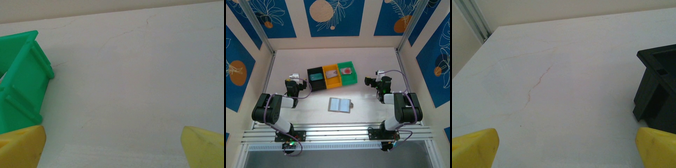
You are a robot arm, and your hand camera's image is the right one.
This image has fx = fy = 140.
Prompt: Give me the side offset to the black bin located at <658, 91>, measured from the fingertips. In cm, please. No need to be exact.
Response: That's 8 centimeters to the right.

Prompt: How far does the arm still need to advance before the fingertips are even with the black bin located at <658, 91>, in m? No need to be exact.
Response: About 0.04 meters.

